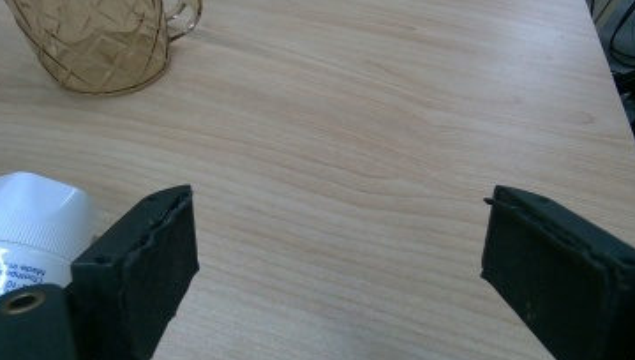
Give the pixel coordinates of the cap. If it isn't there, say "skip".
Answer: [27, 223]
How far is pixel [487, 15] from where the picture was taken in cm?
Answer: 30.9 centimeters
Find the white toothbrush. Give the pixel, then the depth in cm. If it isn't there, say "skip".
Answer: skip
